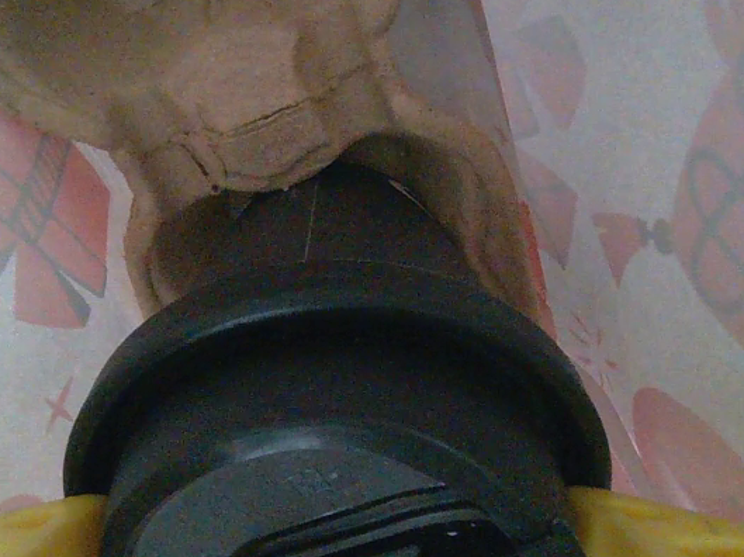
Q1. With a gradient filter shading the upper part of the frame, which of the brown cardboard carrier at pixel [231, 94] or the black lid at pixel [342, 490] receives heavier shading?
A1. the brown cardboard carrier

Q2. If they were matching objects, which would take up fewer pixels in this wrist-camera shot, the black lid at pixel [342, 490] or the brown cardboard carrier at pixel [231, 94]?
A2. the brown cardboard carrier

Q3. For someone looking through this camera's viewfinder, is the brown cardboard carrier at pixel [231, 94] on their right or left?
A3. left

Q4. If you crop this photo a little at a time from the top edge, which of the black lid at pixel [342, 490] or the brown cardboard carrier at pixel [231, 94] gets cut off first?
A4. the brown cardboard carrier

